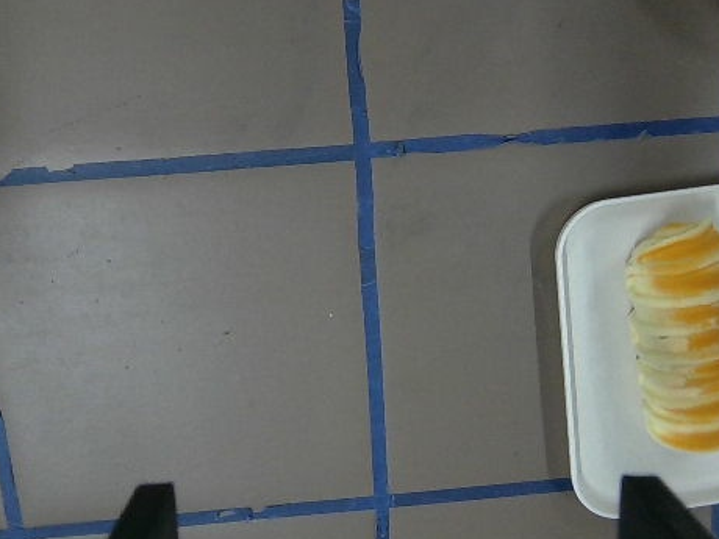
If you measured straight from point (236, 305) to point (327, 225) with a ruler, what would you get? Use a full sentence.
Going straight from point (236, 305) to point (327, 225) covers 7.6 cm.
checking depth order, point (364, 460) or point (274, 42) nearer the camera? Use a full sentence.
Looking at point (364, 460) and point (274, 42), the camera sits closer to point (274, 42).
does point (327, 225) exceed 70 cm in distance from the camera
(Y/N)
N.
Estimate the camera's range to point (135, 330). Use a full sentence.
Point (135, 330) sits 45.6 cm from the camera.
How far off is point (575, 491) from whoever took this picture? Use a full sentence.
The camera depth at point (575, 491) is 49.9 cm.
